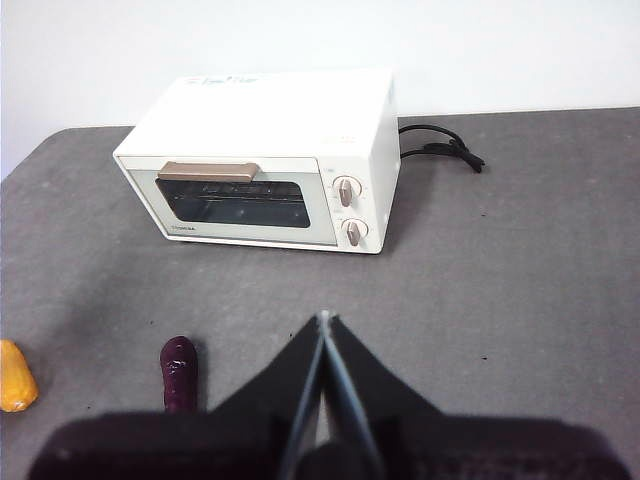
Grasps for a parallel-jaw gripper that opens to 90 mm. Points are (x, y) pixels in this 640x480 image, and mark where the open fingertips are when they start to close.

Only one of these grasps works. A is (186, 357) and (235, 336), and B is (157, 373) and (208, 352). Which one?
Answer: B

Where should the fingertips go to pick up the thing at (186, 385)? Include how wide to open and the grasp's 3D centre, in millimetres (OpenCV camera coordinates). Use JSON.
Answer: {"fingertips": [[160, 385], [207, 368]], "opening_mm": 62, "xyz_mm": [-186, 179, 587]}

